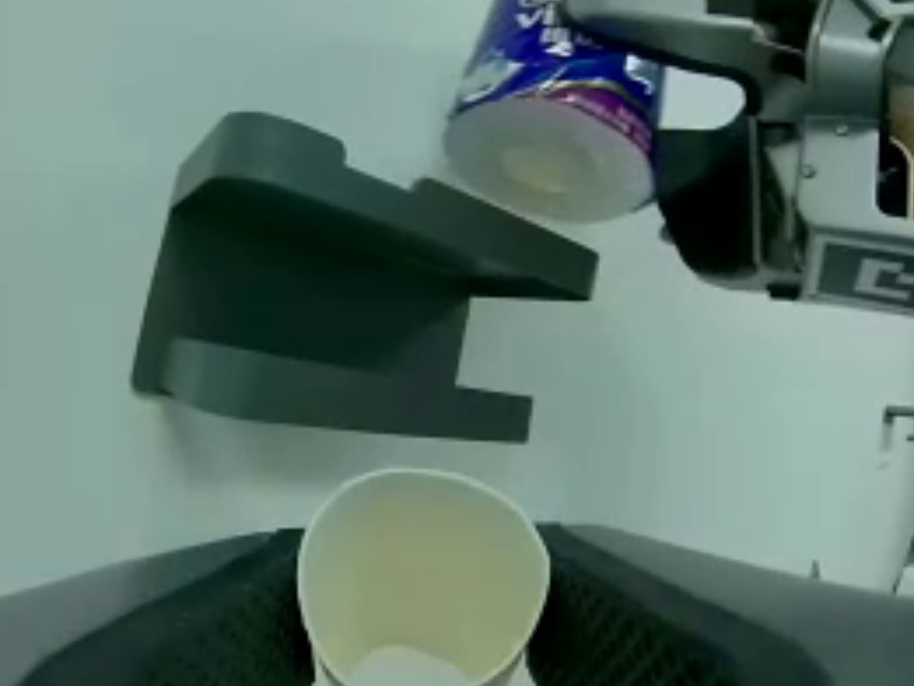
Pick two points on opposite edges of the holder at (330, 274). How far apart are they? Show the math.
Physical span ≈ 8.1 cm
Opposite edges: (326, 427), (399, 185)
Span in the image = √((399 - 326)² + (427 - 185)²) = 253 px
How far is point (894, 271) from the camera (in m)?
0.15
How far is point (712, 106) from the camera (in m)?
0.49
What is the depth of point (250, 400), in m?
0.15
